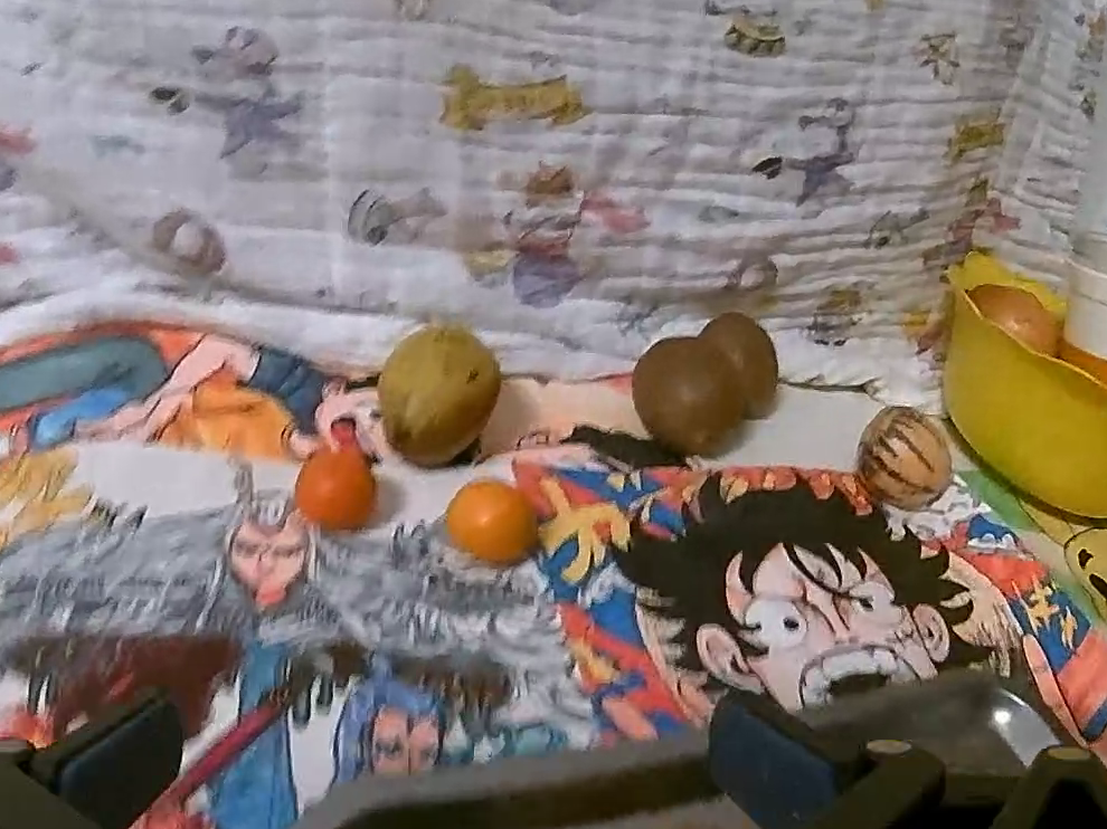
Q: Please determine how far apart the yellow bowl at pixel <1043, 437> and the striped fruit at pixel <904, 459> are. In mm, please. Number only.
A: 110
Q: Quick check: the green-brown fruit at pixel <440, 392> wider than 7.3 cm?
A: No.
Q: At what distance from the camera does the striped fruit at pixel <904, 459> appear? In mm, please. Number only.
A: 381
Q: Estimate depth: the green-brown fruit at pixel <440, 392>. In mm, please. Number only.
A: 359
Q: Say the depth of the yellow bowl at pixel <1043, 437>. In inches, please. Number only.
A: 15.3
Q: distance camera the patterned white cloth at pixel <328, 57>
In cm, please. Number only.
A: 33.7
